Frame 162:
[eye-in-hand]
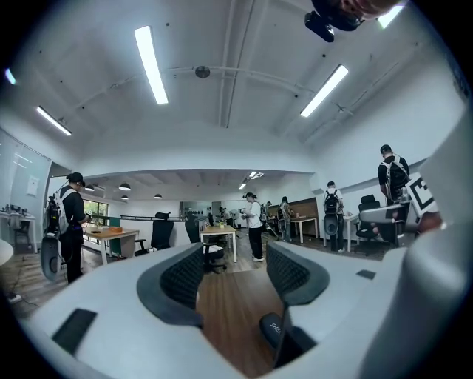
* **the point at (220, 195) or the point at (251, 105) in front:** point at (251, 105)
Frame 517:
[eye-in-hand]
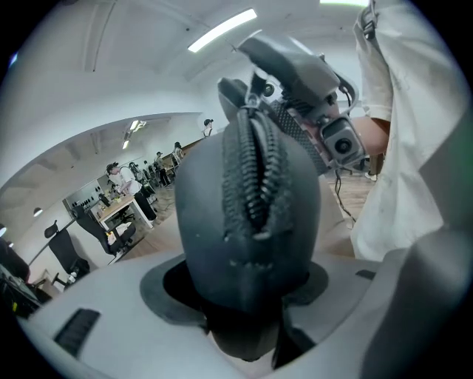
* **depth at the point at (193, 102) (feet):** 8.5
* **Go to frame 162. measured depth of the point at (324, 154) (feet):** 8.8
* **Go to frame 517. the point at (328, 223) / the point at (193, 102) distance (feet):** 12.2
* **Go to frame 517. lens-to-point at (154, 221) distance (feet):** 7.5
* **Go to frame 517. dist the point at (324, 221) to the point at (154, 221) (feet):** 10.1
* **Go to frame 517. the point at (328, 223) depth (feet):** 0.9
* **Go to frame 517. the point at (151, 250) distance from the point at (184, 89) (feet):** 12.0
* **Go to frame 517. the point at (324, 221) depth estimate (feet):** 0.9
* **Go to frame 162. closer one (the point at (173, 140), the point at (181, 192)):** point at (173, 140)
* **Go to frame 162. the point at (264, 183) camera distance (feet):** 19.6
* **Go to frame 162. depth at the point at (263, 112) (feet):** 8.1
